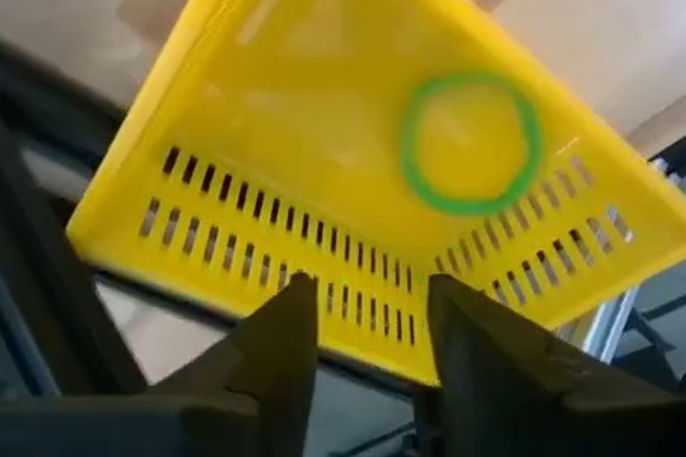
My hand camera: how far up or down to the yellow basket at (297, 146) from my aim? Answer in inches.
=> up 0.6 inches
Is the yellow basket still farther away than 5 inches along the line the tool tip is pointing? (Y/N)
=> N
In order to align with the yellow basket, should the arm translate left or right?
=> left
